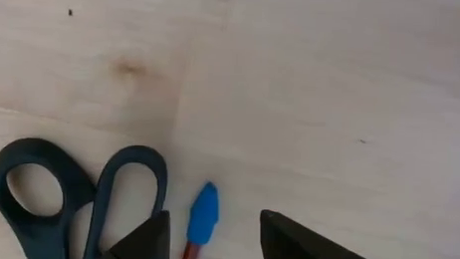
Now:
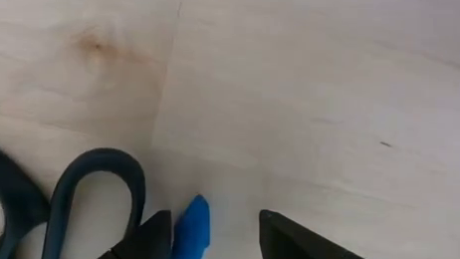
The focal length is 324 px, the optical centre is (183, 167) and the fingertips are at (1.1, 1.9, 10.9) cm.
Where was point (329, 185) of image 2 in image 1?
[315, 175]
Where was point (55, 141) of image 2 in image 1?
[100, 140]
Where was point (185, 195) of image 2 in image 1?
[200, 182]
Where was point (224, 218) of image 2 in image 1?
[231, 202]
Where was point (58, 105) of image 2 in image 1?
[102, 113]
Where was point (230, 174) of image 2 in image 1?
[235, 166]
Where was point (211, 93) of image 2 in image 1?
[218, 103]
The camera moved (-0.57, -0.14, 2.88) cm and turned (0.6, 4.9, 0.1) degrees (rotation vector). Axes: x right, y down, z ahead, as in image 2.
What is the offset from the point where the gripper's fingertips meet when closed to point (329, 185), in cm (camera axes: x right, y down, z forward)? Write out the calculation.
In image 1: (315, 175)
Lens distortion: small
With the camera's turn undone = (315, 175) rotated by (-0.6, -4.9, -0.1) degrees = (284, 178)
Parallax in x = 284 - 329 = -45 px
Pixels from centre = 284 - 183 = 101 px
Depth = (focal length · move right - pixels from centre · move ahead) / parallax = (324 · (-0.57) - 101 · 2.88) / (-45) = (-184.68 - 290.88) / (-45) = -475.56 / (-45) = 10.6 cm
Right of the camera = (x - centre x) · depth / focal length = (329 - 183) · 10.6 / 324 = 4.8 cm
Down from the camera = (y - centre y) · depth / focal length = (185 - 167) · 10.6 / 324 = 0.6 cm
From the fingertips = (right, down, depth) - fingertips = (4.8, 0.6, 10.6) - (1.1, 1.9, 10.9) = (3.7, -1.3, -0.3) cm
Would closing now pinch that exact spot? maybe
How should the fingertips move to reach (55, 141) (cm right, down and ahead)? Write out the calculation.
In image 1: (100, 140)
Lens distortion: small
With the camera's turn undone = (100, 140) rotated by (-0.6, -4.9, -0.1) degrees = (70, 143)
Parallax in x = 70 - 55 = 15 px
Pixels from centre = 70 - 183 = -113 px
Depth = (focal length · move right - pixels from centre · move ahead) / parallax = (324 · (-0.57) - (-113) · 2.88) / 15 = (-184.68 - (-325.44)) / 15 = 140.76 / 15 = 9.4 cm
Right of the camera = (x - centre x) · depth / focal length = (55 - 183) · 9.4 / 324 = -3.7 cm
Down from the camera = (y - centre y) · depth / focal length = (141 - 167) · 9.4 / 324 = -0.8 cm
From the fingertips = (right, down, depth) - fingertips = (-3.7, -0.8, 9.4) - (1.1, 1.9, 10.9) = (-4.8, -2.7, -1.5) cm
Would closing now pinch that exact spot? no
